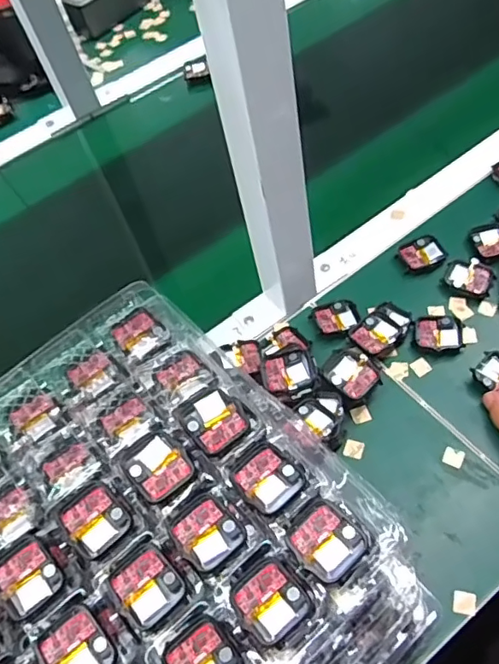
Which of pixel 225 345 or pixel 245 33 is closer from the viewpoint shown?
pixel 245 33

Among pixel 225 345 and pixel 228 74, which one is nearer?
pixel 228 74

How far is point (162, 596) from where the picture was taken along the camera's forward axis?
1.022ft

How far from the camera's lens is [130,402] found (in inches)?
15.60

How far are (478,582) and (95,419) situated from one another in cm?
30.5

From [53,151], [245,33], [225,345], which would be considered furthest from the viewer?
[53,151]

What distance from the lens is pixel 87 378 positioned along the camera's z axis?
0.426m

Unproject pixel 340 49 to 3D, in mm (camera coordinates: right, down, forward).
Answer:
(254, -757, 1578)

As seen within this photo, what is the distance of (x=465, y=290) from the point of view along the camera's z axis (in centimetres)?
52.1

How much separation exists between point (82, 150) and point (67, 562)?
2.094 ft

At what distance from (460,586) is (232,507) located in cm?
18.9

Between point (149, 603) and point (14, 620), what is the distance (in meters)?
0.080

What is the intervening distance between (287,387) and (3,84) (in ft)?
2.105

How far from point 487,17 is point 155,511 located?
1481mm

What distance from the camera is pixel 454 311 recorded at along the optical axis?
0.520m

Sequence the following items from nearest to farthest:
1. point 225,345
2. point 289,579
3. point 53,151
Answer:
point 289,579 → point 225,345 → point 53,151

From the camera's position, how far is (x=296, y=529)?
0.315 meters

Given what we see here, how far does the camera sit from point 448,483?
42.1 cm

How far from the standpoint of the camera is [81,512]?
0.347 meters

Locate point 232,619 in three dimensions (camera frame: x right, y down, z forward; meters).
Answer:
(-0.010, 0.164, 0.294)

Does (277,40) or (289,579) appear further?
(277,40)

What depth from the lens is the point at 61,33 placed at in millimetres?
720

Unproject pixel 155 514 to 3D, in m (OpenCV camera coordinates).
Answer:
(-0.059, 0.116, 0.338)
